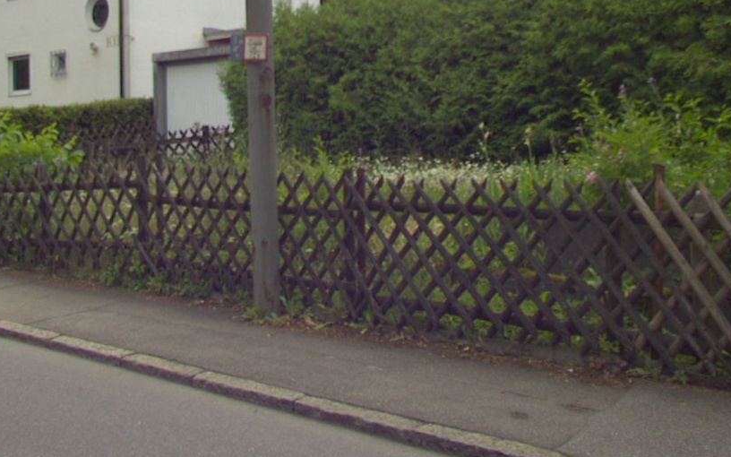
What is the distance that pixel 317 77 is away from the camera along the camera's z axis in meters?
11.2

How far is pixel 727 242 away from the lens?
16.7 feet

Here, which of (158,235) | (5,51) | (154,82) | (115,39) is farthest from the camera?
(5,51)

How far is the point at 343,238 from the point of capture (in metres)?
6.54

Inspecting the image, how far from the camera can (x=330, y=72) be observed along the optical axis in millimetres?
11415

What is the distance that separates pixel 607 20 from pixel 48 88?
739 inches

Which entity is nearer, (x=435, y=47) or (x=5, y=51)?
(x=435, y=47)

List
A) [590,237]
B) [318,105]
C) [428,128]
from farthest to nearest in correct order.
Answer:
[318,105] → [428,128] → [590,237]

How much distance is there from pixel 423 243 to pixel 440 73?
4075 millimetres

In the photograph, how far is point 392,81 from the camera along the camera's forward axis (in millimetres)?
10863

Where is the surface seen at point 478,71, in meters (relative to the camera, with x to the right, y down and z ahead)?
(1.28, -1.75, 10.34)

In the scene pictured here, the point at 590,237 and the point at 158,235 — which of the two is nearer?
the point at 590,237

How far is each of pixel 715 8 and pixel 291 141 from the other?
5.12 m

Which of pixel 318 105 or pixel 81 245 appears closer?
pixel 81 245

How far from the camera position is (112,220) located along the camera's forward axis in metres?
8.18

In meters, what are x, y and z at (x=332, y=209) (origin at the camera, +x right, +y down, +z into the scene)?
(-0.25, -0.14, 6.59)

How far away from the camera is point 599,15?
9.91 m

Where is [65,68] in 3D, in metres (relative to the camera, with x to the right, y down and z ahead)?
(-8.32, -4.26, 23.75)

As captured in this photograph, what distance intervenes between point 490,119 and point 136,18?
14845mm

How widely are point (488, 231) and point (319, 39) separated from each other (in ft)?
17.6

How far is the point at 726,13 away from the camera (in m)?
8.88

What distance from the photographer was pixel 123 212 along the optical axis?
29.4 feet

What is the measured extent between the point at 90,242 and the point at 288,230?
2.37 meters
